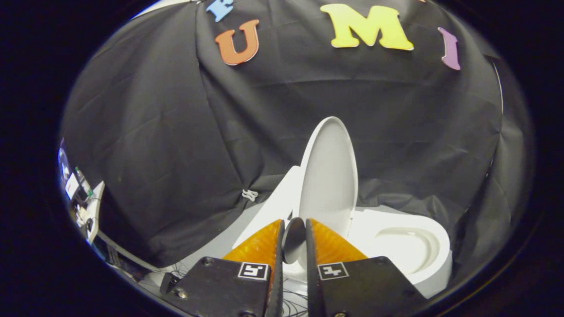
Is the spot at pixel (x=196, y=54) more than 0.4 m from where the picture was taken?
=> yep
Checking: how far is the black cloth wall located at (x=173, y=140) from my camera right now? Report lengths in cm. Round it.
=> 89 cm
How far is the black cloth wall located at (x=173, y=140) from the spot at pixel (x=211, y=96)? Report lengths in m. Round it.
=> 0.44 m
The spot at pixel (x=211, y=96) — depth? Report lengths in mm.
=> 991 mm
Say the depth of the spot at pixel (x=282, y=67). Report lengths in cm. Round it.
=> 77 cm
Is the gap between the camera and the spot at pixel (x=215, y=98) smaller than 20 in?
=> nope
